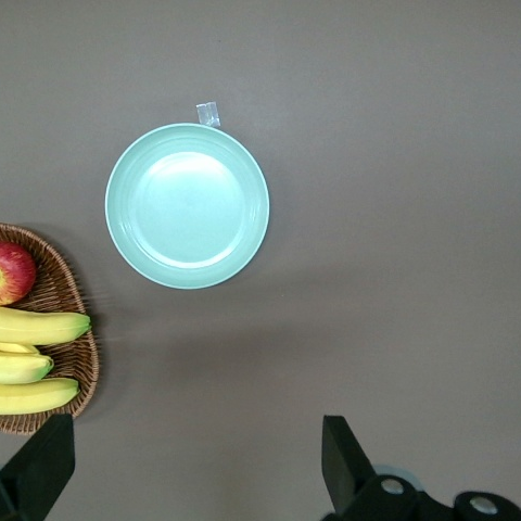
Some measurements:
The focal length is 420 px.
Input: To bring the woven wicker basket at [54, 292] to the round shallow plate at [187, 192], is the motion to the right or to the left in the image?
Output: right
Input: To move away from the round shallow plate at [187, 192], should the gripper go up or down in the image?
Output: down
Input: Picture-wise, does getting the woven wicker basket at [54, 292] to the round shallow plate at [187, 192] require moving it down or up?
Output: up
